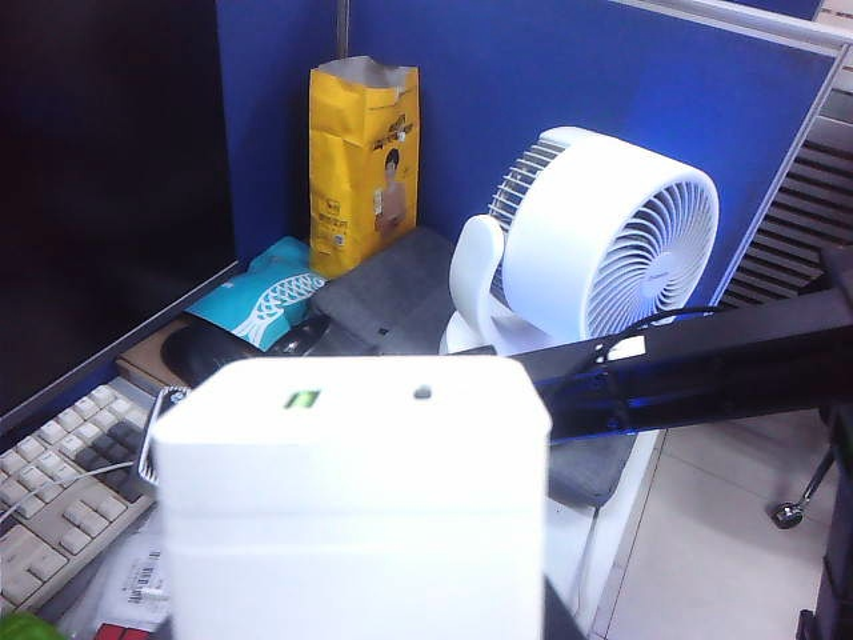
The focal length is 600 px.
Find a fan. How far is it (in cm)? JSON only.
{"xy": [593, 239], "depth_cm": 49.6}
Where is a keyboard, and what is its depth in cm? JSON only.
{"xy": [63, 526], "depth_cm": 54.7}
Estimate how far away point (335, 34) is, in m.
0.855
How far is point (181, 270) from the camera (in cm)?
57.8
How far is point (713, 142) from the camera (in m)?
0.705
